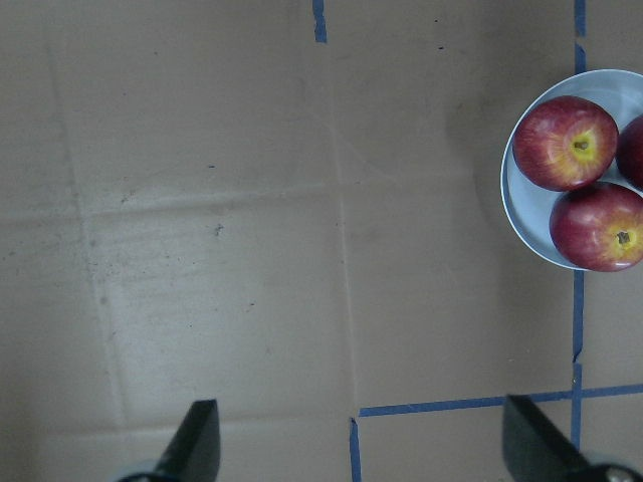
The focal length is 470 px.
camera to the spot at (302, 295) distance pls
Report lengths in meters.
Roughly 0.468 m.
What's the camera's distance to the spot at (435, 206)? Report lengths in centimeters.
It's about 45.3 cm away.
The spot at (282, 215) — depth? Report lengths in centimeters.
45.4 cm or so.
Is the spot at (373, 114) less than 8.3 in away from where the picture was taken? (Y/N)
N
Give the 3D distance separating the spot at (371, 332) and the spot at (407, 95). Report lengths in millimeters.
About 234 mm.
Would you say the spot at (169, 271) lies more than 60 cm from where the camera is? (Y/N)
N
